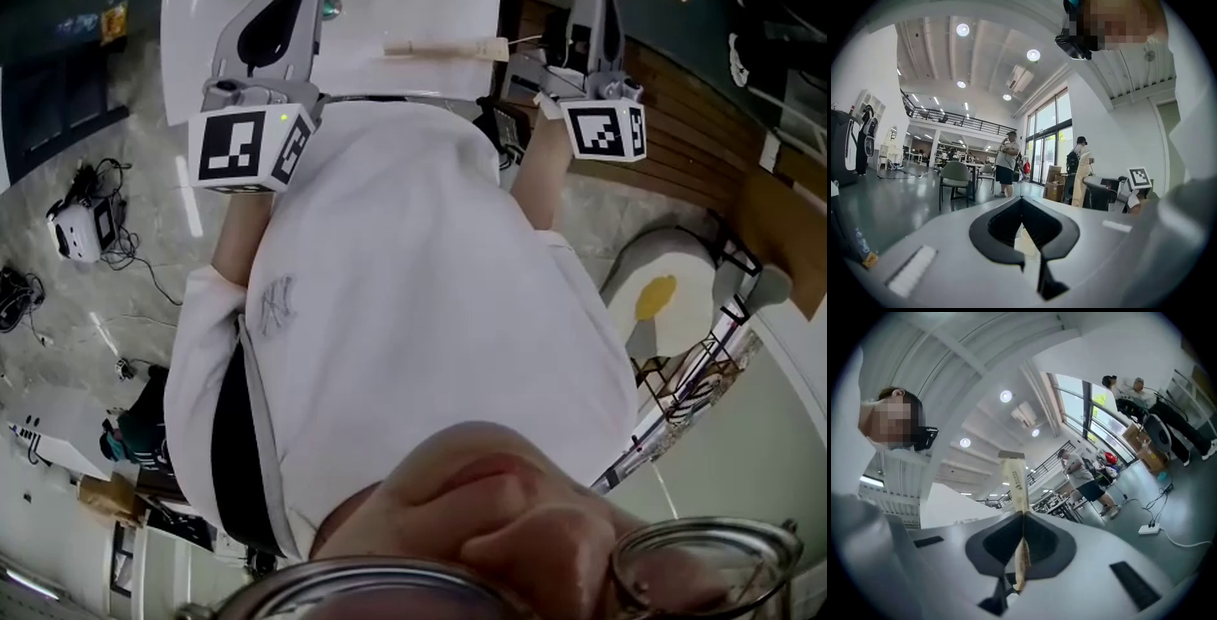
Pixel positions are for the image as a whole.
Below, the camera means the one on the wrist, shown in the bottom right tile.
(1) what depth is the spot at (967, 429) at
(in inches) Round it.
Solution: 174 inches, roughly.
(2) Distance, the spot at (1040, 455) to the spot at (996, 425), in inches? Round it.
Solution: Close to 153 inches.
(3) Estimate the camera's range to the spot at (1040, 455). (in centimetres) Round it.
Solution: 703 centimetres or so.
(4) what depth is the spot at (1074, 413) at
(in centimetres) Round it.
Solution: It's about 376 centimetres away.
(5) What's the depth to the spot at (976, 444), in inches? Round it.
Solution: Somewhere near 218 inches.
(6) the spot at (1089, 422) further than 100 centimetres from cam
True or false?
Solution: true
